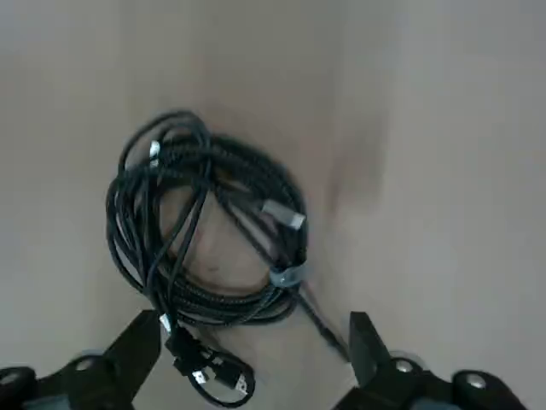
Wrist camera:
Estimate the distance from the camera to the surface at (193, 184).
approximately 230 mm
Of the surface at (479, 58) and the surface at (257, 323), which is a longer way from the camera?
the surface at (257, 323)
Given 500 mm, is the surface at (392, 276) nearer the camera than that?
yes
Given the surface at (433, 225) and the surface at (292, 377), return the one farther from the camera.
the surface at (292, 377)
How far are the surface at (193, 184) and the surface at (392, 276) from each other?
approximately 149 mm
What is the Euclidean distance between the surface at (292, 377) and the surface at (257, 323)?
approximately 53 mm
what is distance of the surface at (314, 126) to the camera
approximately 211 mm
Give an estimate of the distance between the surface at (314, 126) and the surface at (433, 225).
approximately 99 mm
